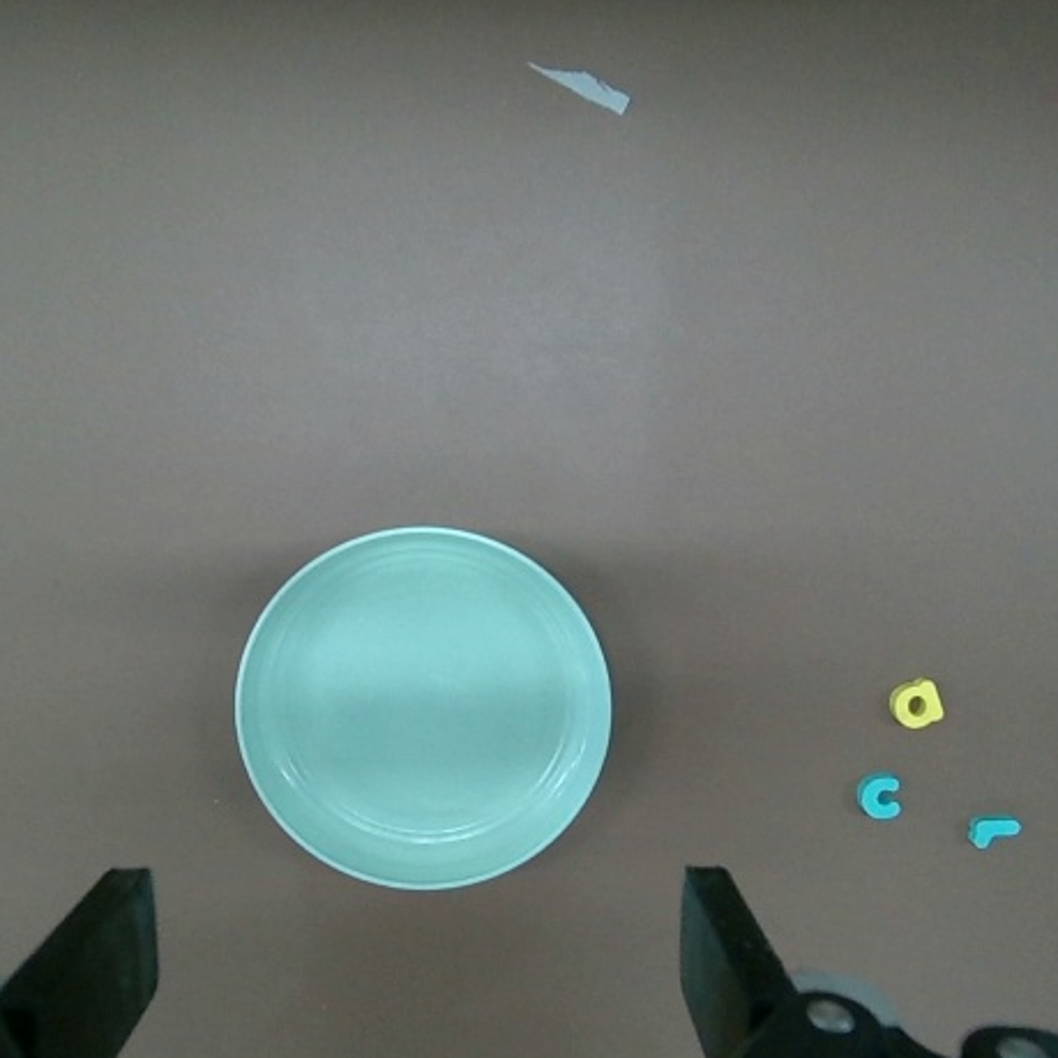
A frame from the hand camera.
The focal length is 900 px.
Can you tell whether the plate is broader than 10 inches? Return a boolean.
Answer:
False
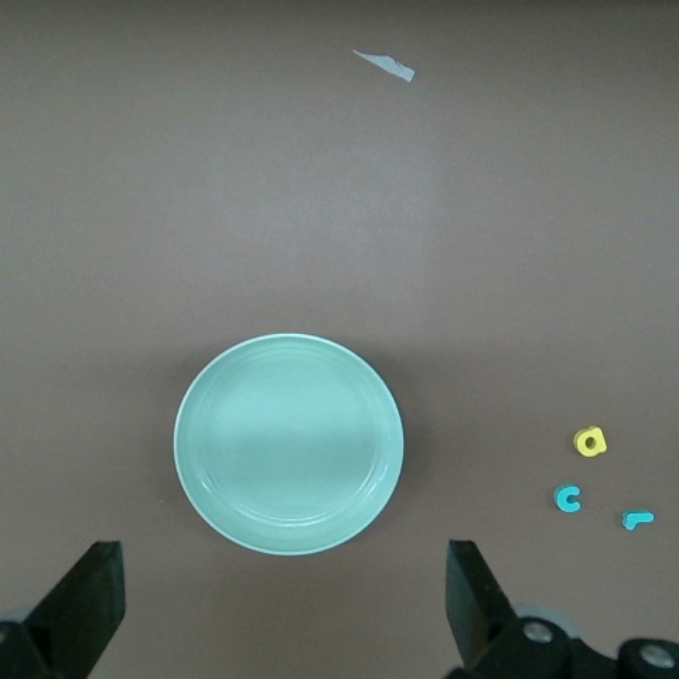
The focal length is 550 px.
Can you tell whether the green plate is broader than 5 inches? Return a boolean.
Answer:
True
